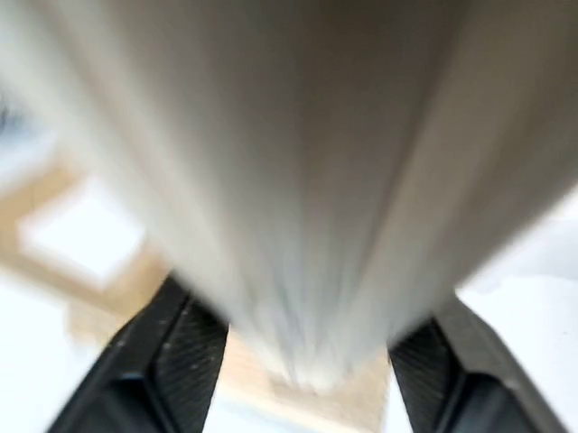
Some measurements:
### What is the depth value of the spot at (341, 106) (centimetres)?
2.8 centimetres

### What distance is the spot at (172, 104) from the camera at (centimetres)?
3.2 centimetres

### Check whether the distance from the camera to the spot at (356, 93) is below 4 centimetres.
yep

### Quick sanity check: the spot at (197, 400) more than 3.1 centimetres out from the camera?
yep

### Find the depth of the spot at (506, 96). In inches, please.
1.1 inches

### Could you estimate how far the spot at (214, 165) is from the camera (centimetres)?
3.4 centimetres

